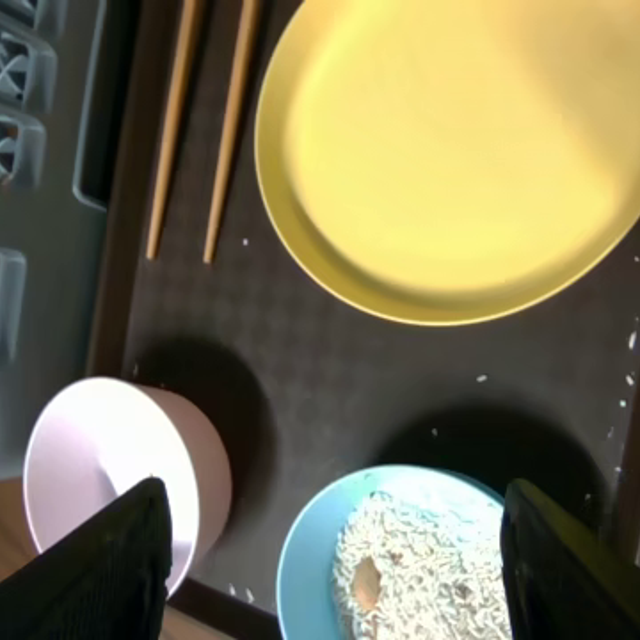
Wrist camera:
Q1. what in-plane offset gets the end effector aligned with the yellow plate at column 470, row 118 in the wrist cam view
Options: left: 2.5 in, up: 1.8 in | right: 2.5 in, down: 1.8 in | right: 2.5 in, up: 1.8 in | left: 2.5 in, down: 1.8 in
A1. right: 2.5 in, up: 1.8 in

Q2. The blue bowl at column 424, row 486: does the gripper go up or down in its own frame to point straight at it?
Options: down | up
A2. down

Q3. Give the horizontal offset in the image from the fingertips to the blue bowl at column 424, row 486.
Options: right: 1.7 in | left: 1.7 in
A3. right: 1.7 in

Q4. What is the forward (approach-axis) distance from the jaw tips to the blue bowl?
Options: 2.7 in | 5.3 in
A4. 5.3 in

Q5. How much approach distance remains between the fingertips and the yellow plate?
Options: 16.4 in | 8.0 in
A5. 8.0 in

